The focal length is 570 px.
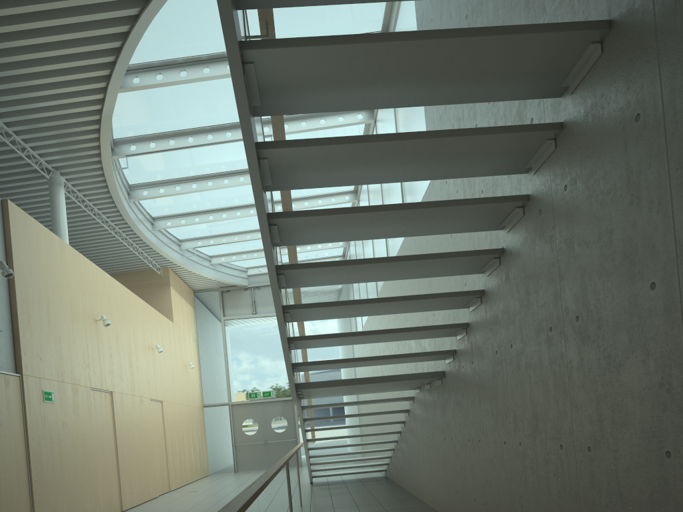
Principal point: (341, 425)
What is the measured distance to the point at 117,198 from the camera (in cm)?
965

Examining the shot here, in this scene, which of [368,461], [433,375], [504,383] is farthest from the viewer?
[368,461]

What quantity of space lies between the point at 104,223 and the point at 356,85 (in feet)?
32.0

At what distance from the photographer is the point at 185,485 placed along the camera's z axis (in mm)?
14085

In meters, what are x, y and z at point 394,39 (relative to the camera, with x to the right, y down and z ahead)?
(0.21, -1.55, 2.28)

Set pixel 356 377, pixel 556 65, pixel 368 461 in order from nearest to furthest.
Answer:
1. pixel 556 65
2. pixel 368 461
3. pixel 356 377

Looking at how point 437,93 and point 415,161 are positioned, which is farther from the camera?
point 415,161

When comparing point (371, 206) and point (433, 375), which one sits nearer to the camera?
point (371, 206)

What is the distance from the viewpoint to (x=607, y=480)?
8.77 feet

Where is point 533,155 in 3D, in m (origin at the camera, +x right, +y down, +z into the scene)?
(1.03, -1.46, 3.06)

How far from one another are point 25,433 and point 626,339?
21.2ft

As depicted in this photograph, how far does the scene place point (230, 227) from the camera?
532 inches

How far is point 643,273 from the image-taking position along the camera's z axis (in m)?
2.25

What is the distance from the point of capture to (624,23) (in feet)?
7.29

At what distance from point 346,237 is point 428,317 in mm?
2778

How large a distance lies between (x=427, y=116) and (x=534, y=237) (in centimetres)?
299

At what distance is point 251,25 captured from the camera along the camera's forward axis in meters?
6.71

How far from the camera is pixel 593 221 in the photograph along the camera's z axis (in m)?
2.59

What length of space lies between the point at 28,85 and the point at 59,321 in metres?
2.78

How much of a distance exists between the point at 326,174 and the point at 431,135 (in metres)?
0.60

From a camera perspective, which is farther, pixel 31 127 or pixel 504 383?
pixel 31 127

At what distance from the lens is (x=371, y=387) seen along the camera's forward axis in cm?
629

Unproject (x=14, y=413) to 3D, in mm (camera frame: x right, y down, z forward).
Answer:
(-3702, -134, 6413)
